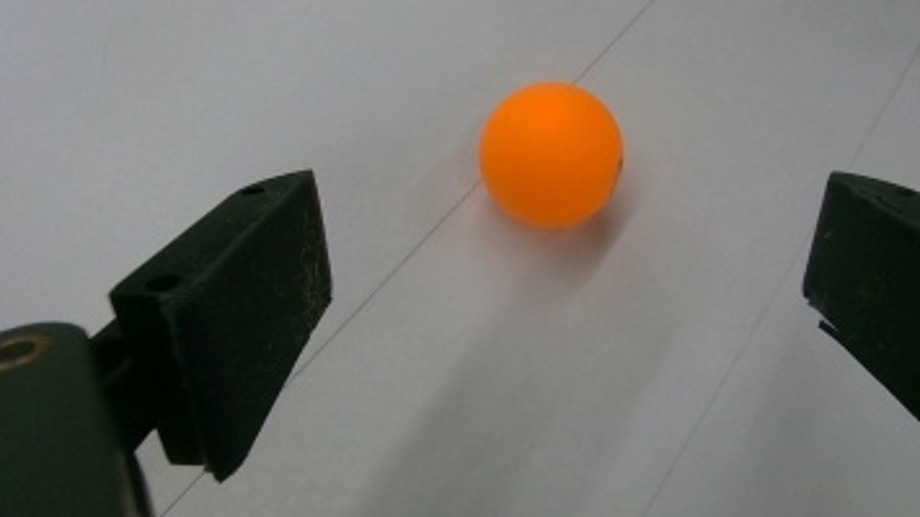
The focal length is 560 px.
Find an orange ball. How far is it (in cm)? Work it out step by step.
Position in the image: (554, 140)
Edge pixels: (551, 84), (551, 226)
Apparent span = 226 - 84 = 142 px
True span ≈ 3.7 cm
Depth = focal length * true span / apparent span = 560 * 3.7 / 142 = 14.6 cm
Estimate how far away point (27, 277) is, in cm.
15.8
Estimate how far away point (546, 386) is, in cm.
14.9
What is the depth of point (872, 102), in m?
0.20
